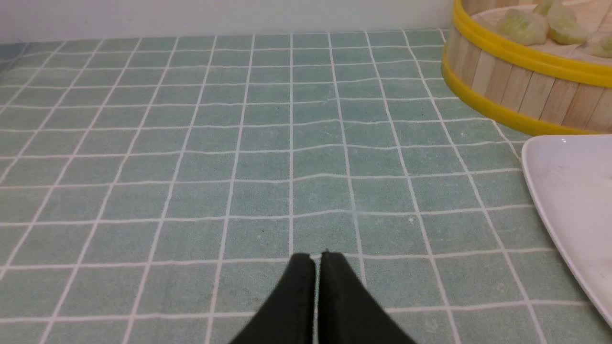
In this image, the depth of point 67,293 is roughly 272mm.
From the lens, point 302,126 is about 406mm away.
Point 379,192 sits 337mm from the camera.
